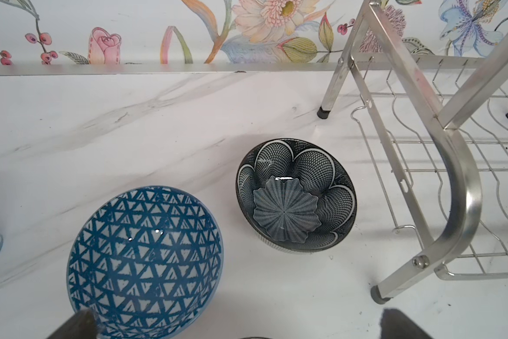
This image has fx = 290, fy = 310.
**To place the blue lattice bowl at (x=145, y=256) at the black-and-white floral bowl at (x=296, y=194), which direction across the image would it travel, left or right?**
right

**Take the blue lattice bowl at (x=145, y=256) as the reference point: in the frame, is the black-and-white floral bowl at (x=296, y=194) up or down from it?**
up

